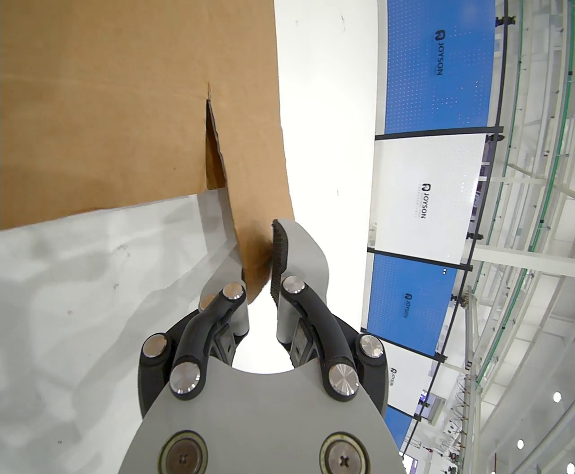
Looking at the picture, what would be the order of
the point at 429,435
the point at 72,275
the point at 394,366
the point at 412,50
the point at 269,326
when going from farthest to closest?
1. the point at 429,435
2. the point at 394,366
3. the point at 412,50
4. the point at 269,326
5. the point at 72,275

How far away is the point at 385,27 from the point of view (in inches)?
79.96

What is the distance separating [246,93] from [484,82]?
276.2 cm

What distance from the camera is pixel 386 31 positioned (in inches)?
80.50

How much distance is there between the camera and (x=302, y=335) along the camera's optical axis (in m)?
0.080

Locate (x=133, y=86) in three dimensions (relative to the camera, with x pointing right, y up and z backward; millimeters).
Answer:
(-55, 57, -82)

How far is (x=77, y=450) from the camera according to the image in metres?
0.082

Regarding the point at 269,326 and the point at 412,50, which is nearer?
the point at 269,326

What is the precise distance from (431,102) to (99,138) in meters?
2.797

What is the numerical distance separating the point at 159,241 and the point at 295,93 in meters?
0.141

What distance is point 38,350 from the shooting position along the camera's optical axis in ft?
0.234

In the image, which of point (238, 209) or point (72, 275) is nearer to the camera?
point (72, 275)

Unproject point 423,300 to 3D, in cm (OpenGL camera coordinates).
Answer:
(195.7, -92.1, -268.8)

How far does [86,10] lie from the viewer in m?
0.065

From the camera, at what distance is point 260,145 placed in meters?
0.136

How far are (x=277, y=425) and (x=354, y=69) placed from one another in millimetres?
298

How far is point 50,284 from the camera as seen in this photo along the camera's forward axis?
0.073m

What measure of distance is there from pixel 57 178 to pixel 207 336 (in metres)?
0.073

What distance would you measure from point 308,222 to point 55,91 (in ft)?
0.571

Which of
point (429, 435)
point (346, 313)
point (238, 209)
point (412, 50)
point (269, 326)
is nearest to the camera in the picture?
point (238, 209)

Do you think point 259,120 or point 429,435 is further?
point 429,435

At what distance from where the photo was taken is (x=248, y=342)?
160 millimetres

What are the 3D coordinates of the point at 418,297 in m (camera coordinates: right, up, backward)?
(1.915, -0.894, -2.722)
